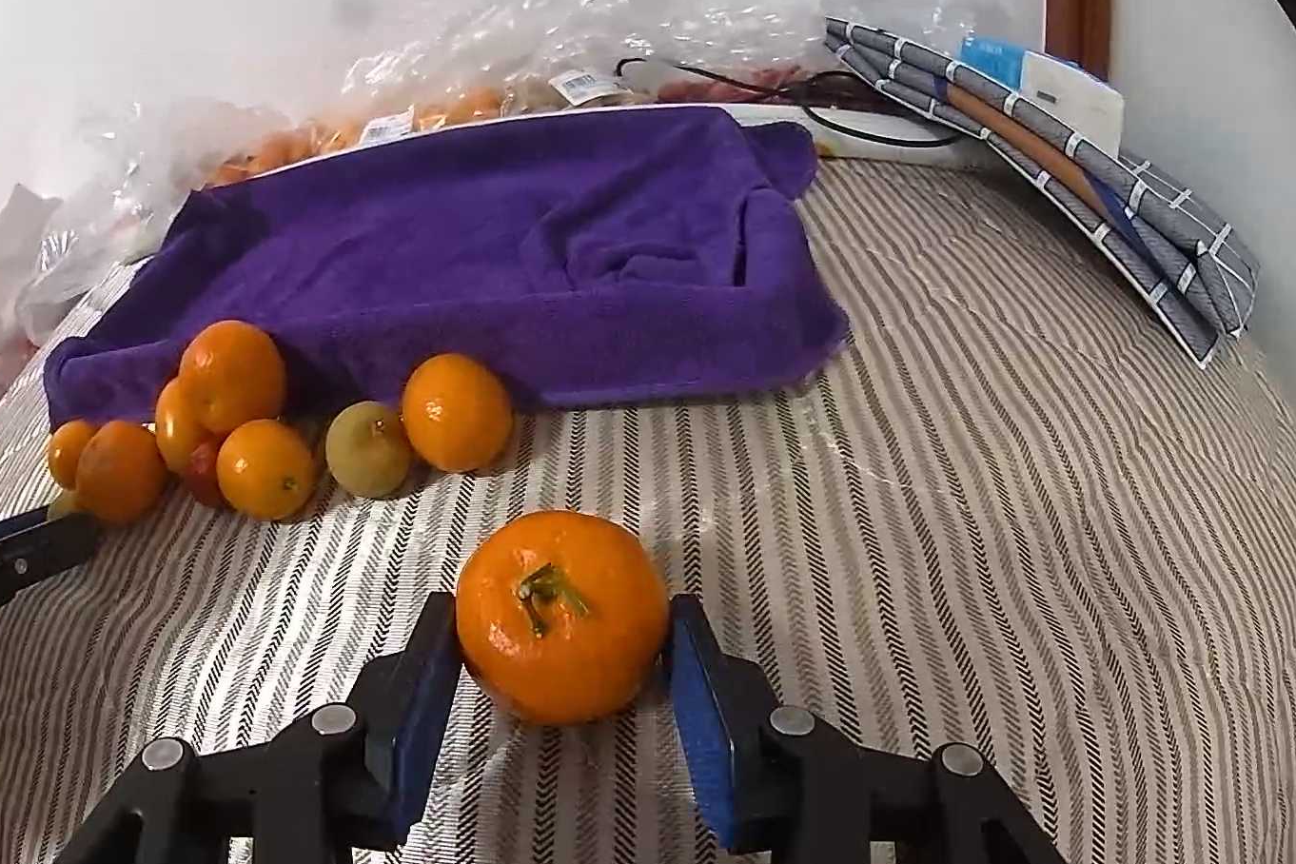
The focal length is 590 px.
Q1. The striped bed cover seen at (978, 574) should sit in the middle of the final image. Adding canvas is not allowed, only trimming: which side, left or right?
A1. Left

Q2. Does the striped bed cover seen at (978, 574) appear somewhere other than right of the photo's centre?
A2. No

